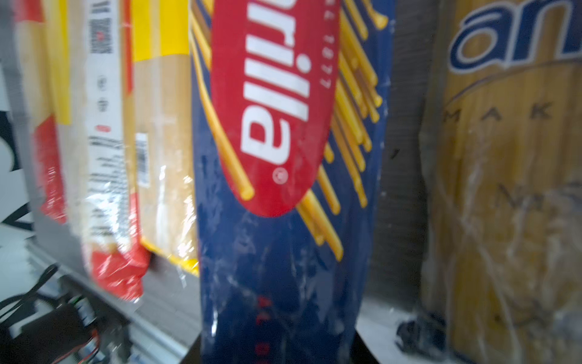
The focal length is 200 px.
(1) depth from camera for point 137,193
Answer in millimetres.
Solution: roughly 173 millimetres
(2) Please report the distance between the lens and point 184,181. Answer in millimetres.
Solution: roughly 136 millimetres
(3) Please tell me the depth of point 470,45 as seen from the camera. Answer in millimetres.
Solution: roughly 63 millimetres
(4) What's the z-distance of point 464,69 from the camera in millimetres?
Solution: roughly 64 millimetres
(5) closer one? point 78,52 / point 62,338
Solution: point 78,52
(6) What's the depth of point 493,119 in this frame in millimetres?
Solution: roughly 62 millimetres
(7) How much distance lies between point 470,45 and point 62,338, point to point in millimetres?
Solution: roughly 460 millimetres
